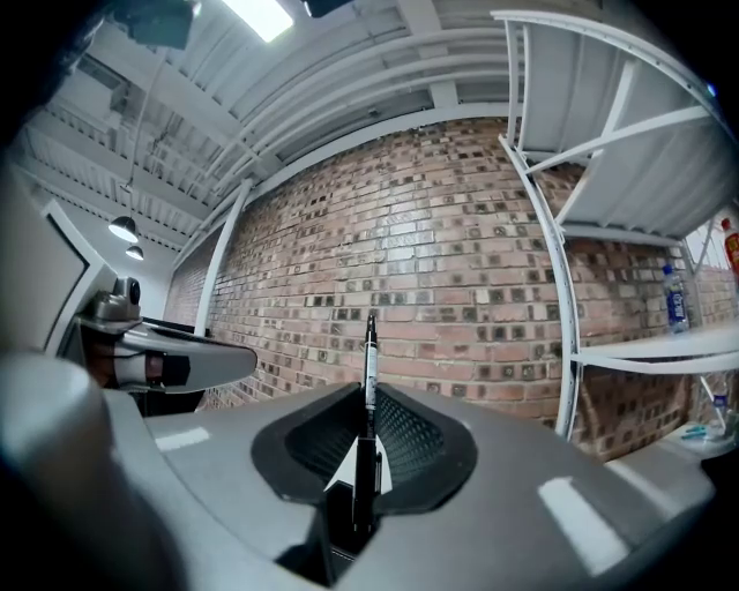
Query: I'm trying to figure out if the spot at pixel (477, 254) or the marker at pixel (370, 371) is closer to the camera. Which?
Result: The marker at pixel (370, 371)
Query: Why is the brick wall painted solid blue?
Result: The brick wall isn't blue; it's reddish-brown with some darker bricks.
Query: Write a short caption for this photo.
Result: A black and white pen-like object stands between dark gripper fingers in front of a brick wall.
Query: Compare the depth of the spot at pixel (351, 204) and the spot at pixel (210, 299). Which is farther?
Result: The spot at pixel (210, 299)
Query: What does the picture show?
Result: A fisheye view of a room with a brick wall, white metal shelving with bottles, a pale beamed ceiling, and a grey gripper holding a slim pen-like object.
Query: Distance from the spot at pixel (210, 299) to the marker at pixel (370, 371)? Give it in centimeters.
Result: 169.0 centimetres
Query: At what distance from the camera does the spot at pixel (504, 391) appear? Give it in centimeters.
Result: 42.4 centimetres
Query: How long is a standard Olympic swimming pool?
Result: 50 metres
